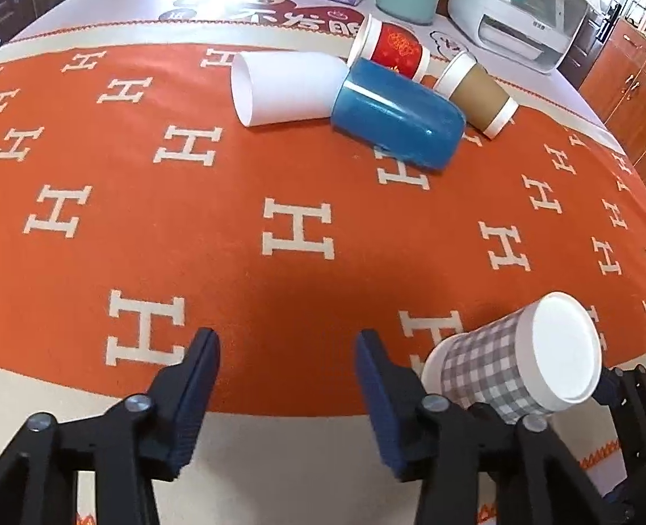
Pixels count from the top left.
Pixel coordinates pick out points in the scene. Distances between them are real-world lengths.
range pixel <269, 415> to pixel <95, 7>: 641 mm
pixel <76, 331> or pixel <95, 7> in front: Pixel <76, 331>
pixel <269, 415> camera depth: 167 mm
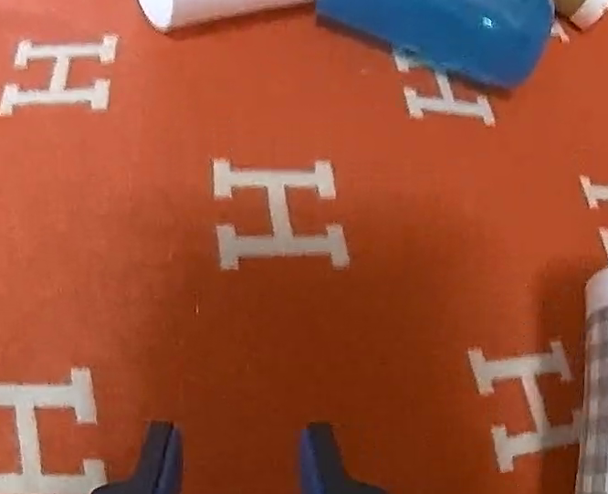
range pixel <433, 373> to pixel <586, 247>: 103 mm
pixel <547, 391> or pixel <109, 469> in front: Pixel <109, 469>
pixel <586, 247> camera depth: 230 mm
